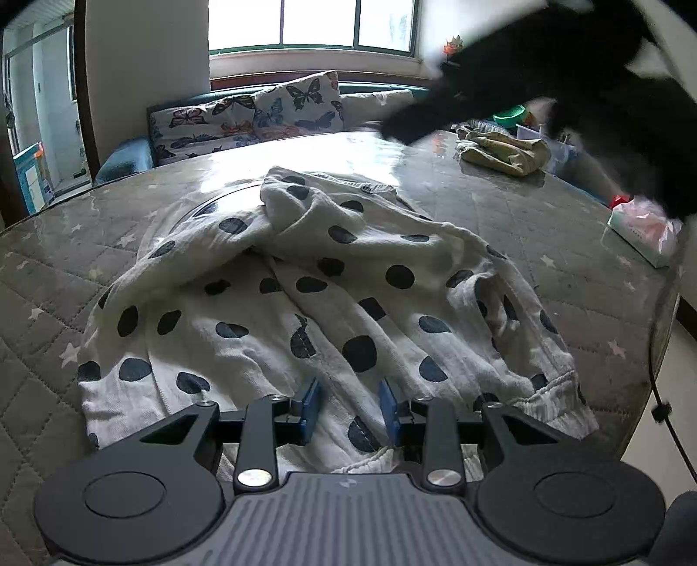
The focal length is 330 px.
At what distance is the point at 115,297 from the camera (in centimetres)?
18.2

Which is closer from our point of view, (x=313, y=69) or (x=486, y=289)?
(x=486, y=289)

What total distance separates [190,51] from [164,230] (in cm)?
188.7

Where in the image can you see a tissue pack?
(641, 230)

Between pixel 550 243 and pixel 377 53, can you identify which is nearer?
pixel 550 243

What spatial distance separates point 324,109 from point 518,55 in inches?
77.03

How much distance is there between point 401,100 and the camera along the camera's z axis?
190.7 cm

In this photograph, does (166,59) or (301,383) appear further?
(166,59)

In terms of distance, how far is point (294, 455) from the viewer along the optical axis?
137mm

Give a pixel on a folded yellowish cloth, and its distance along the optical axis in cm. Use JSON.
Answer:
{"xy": [500, 152], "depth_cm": 54.5}

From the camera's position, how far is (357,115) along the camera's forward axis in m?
1.831

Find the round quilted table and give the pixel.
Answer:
[65, 261]

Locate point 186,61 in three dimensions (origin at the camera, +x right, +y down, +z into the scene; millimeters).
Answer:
(-963, -1458, 1307)

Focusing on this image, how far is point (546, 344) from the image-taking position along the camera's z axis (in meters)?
0.173

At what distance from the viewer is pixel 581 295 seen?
252 millimetres

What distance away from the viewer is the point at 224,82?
1651 mm

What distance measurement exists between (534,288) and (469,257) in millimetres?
88

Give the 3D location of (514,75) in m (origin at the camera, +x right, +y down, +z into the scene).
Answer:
(0.083, -0.117, 0.117)

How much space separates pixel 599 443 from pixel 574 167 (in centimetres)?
228.0

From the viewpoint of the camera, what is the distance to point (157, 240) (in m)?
0.283
